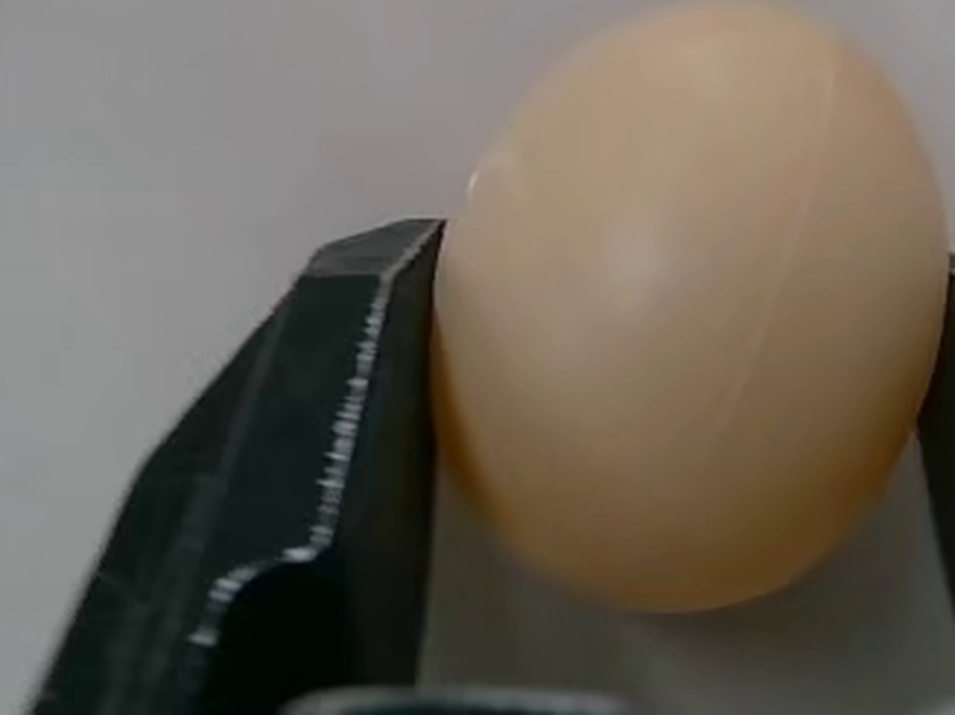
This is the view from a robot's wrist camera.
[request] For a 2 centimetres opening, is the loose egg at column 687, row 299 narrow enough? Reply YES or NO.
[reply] NO
